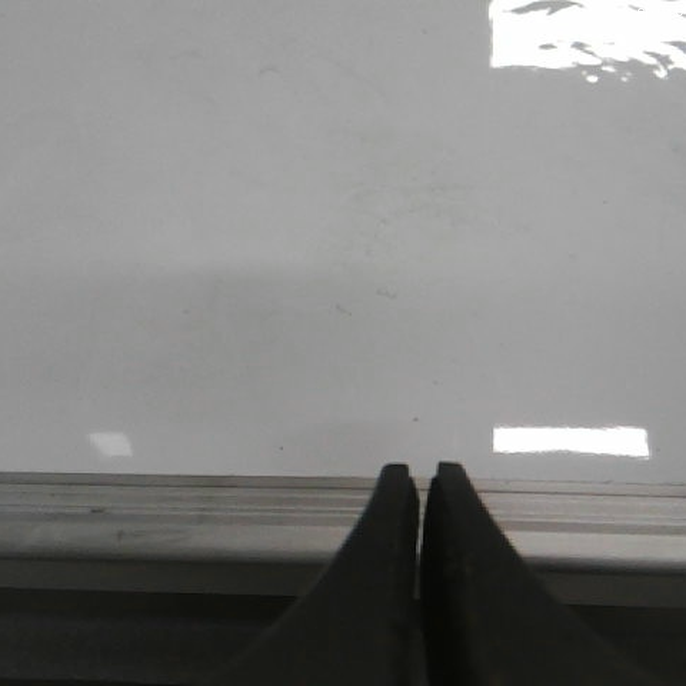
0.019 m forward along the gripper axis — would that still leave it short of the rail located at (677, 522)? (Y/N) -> Y
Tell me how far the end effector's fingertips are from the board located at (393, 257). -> Close to 0.082 m.
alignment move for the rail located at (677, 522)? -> Just 0.063 m right and 0.036 m down.
